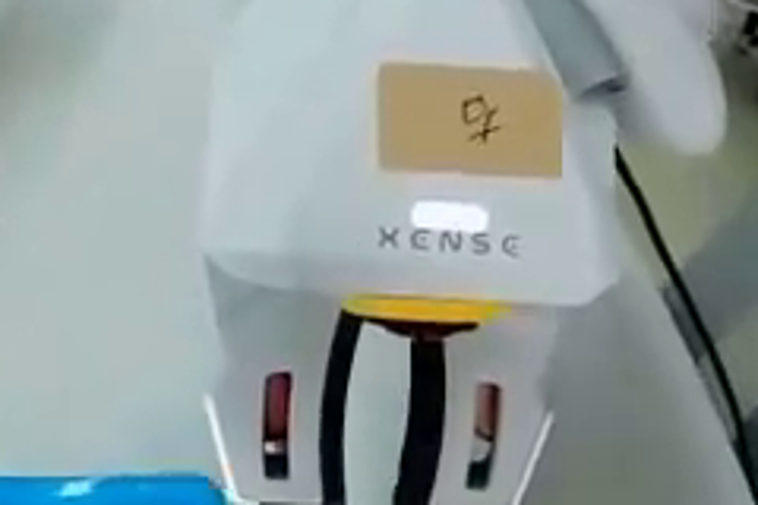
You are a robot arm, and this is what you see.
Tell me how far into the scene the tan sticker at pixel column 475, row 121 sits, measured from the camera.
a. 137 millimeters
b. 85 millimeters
b
